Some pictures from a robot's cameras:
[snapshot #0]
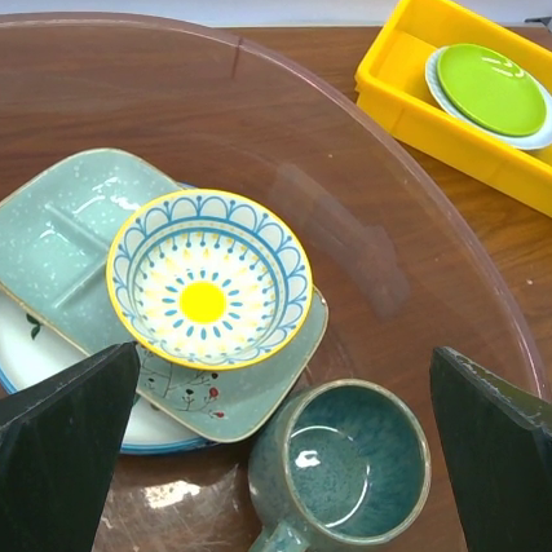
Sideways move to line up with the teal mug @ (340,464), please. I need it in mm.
30 mm right
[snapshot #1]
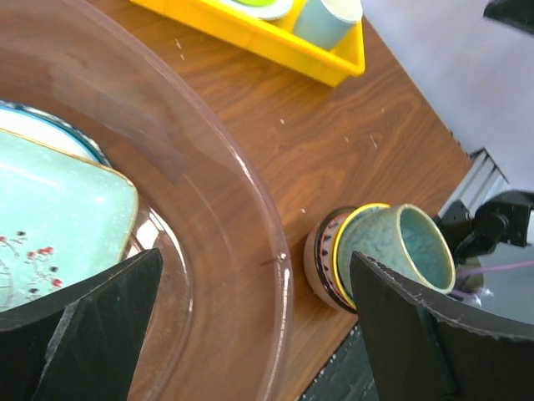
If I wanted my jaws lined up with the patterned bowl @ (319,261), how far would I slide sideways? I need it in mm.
62 mm right
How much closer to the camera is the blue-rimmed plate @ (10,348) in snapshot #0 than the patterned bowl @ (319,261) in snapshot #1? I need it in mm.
75 mm
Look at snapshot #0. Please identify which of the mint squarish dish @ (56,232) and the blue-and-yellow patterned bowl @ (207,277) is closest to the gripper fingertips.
the blue-and-yellow patterned bowl
